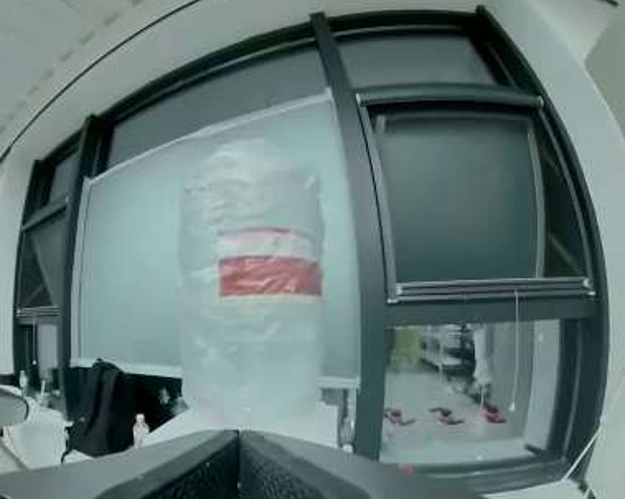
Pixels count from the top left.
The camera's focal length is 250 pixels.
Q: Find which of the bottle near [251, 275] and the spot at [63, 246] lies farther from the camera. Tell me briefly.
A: The spot at [63, 246], by depth.
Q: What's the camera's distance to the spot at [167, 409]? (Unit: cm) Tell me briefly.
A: Maybe 93.9 centimetres.
